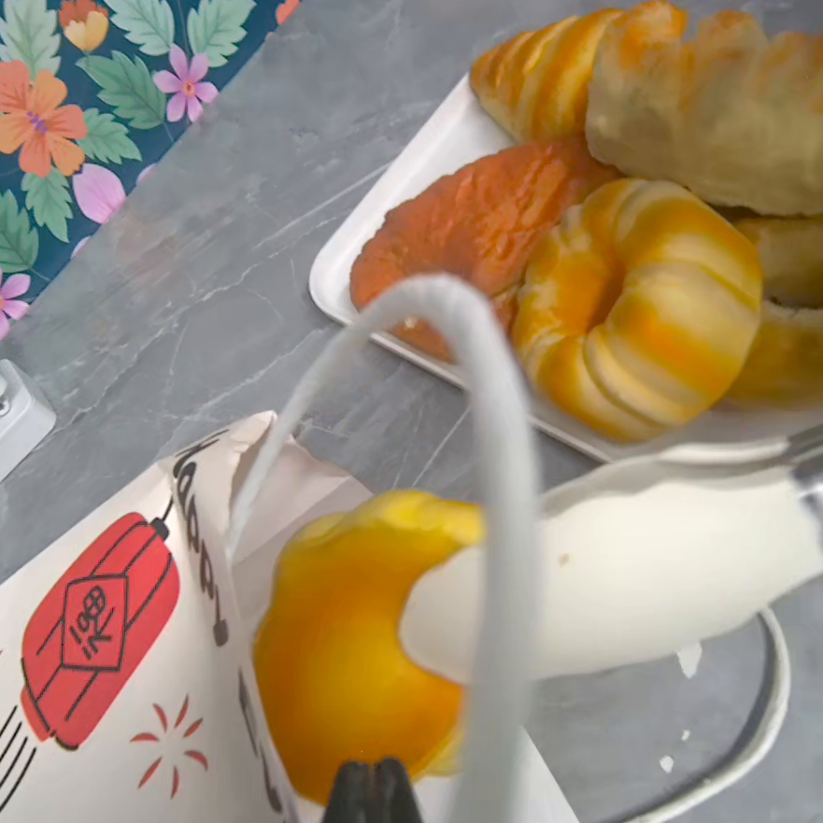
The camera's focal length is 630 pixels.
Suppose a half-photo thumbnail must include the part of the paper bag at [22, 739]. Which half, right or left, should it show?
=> left
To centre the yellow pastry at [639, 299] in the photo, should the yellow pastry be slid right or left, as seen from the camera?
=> left
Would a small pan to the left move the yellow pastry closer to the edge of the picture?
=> yes
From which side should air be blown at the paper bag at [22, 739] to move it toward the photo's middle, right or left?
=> left
